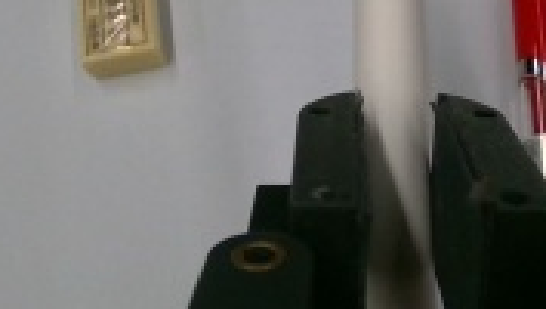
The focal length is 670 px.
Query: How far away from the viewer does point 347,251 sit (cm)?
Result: 7.2 centimetres.
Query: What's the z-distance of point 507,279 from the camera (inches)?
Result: 2.7 inches from the camera.
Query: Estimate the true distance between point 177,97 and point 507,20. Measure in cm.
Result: I'd say 10.5 centimetres.
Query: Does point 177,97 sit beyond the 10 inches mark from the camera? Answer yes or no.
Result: No
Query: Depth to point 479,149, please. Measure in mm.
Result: 79 millimetres from the camera.
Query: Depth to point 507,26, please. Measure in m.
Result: 0.201 metres or so.
